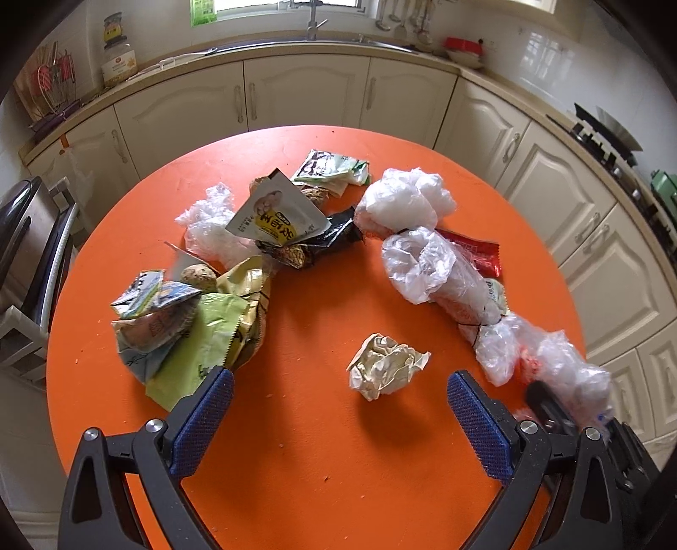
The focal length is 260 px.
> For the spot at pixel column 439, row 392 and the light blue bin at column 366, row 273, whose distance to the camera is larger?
Not in the image
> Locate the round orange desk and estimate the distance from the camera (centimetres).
column 305, row 444, 17.2 cm
